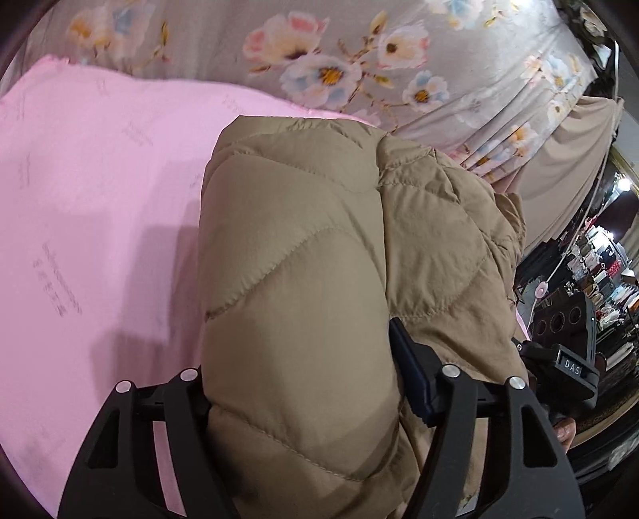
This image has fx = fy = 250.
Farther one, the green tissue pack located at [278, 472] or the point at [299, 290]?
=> not in this picture
Where in the image can you see a grey floral bedspread?
=> [360, 60]
From the camera, how far is the point at [385, 406]? (in centimeters) Round it. Spell it out.
=> seven centimetres
Guess how far the point at [459, 161] is from the lens. (in centimeters) Round it. Spell it out.
=> eighty-three centimetres
Report the depth value at the tan quilted puffer jacket located at [304, 288]. (in centimeters) Round it. Spell it out.
=> eight centimetres
